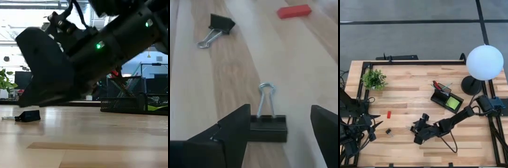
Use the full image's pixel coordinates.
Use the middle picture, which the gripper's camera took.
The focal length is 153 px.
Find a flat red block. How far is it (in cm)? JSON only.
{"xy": [293, 12], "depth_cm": 23.0}
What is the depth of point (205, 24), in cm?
22.6
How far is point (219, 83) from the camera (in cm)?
15.8
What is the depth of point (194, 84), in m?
0.157
